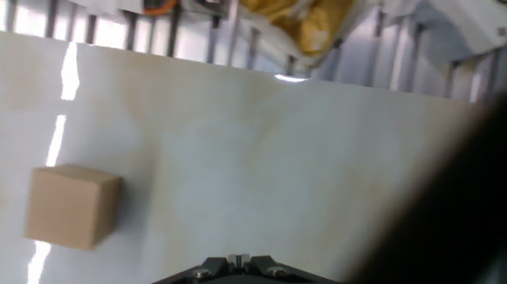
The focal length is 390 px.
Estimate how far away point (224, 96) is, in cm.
39.1
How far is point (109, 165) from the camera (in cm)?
39.4
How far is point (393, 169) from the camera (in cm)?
39.3
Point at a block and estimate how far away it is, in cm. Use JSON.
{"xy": [73, 191], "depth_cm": 33.4}
